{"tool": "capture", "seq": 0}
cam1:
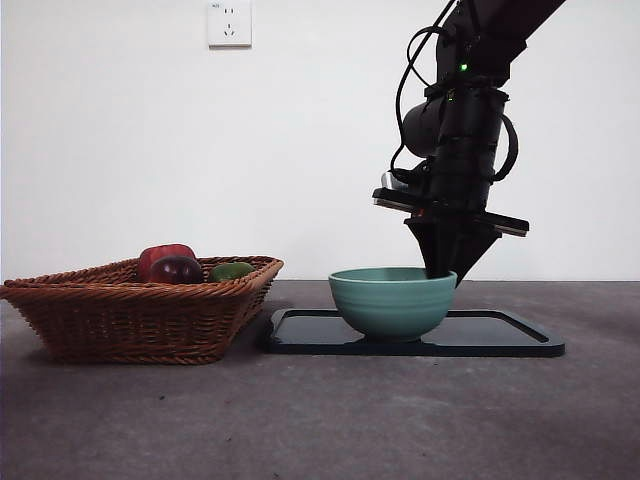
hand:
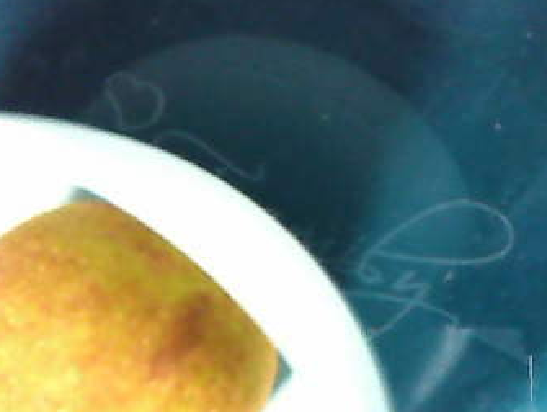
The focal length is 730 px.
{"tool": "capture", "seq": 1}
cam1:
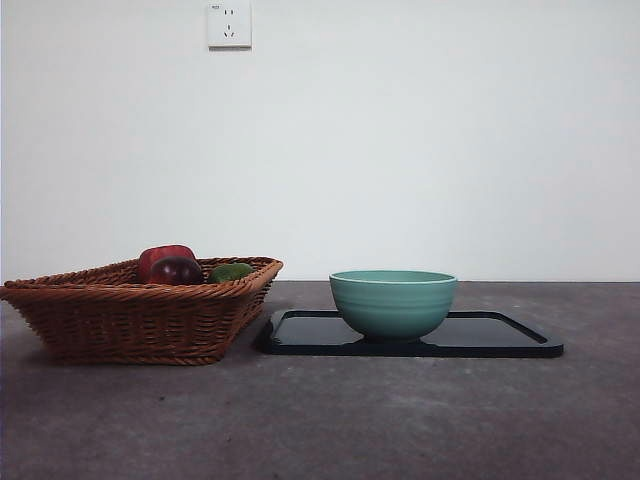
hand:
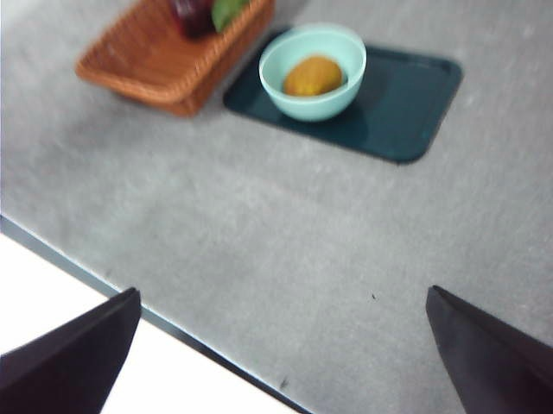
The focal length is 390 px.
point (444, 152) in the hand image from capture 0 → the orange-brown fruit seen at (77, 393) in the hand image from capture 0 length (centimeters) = 7
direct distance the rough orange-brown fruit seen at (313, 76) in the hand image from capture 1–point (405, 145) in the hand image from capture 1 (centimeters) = 13
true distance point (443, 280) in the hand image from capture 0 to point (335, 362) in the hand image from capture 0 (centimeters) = 3
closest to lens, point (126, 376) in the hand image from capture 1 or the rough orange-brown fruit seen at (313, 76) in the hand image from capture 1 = point (126, 376) in the hand image from capture 1
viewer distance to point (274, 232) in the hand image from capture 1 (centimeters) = 40
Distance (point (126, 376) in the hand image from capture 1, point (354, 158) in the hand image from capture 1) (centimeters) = 31
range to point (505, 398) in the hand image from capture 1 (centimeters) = 9
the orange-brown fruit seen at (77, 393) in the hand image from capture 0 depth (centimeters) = 11
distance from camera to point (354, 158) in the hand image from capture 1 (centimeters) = 43
